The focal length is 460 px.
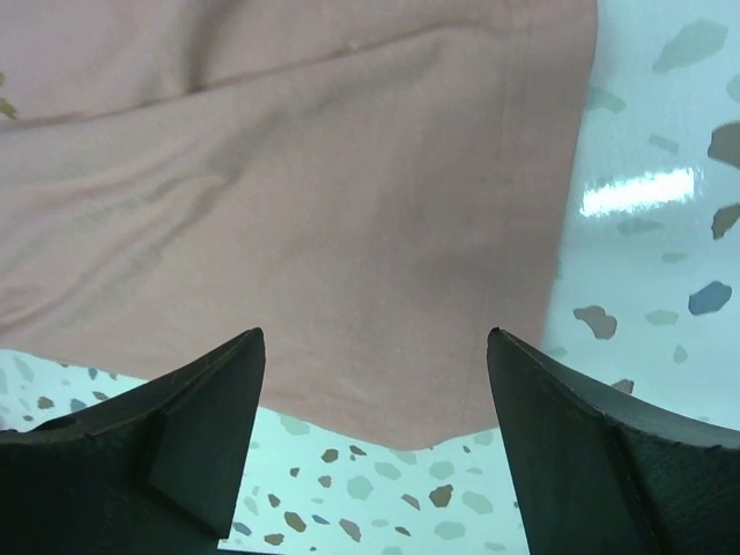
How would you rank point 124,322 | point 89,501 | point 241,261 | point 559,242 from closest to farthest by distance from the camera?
point 89,501 < point 559,242 < point 241,261 < point 124,322

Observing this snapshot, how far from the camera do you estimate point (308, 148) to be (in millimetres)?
194

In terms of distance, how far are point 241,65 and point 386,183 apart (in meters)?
0.078

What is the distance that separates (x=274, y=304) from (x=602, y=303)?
0.153 metres

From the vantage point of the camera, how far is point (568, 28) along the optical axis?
0.151 meters

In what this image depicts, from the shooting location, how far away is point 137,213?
0.764 feet

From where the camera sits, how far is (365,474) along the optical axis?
0.879 ft

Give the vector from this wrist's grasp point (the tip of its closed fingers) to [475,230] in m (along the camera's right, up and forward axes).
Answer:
(0.041, 0.040, 0.039)

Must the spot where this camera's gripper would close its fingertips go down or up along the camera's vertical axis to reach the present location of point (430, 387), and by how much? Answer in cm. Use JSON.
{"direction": "down", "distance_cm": 3.4}

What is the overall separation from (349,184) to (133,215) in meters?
0.121

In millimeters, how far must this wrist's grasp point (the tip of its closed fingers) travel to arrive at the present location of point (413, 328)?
70

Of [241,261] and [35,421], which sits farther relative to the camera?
[35,421]

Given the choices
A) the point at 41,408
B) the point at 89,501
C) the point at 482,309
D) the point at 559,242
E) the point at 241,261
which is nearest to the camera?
the point at 89,501

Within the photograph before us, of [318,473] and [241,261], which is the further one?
[318,473]

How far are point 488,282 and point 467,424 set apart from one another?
81 millimetres

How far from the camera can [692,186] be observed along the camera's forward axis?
0.161m

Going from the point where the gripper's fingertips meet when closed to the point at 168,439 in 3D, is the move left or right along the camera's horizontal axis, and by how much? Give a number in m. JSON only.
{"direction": "left", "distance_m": 0.036}

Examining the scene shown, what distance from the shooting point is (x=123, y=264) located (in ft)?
0.822

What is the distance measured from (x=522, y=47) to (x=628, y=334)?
0.121 metres

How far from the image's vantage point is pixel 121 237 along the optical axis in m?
0.243

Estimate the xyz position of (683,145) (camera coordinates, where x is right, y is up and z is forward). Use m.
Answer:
(0.106, 0.048, 0.156)

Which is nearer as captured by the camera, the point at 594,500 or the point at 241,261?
the point at 594,500

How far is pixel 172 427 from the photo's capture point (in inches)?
3.27

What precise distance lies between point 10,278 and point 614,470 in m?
0.342

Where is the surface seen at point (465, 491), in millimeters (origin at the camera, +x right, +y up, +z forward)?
(48, -115, 252)

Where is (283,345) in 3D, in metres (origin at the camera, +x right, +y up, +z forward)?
(-0.051, -0.032, 0.243)

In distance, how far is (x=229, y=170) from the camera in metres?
0.208
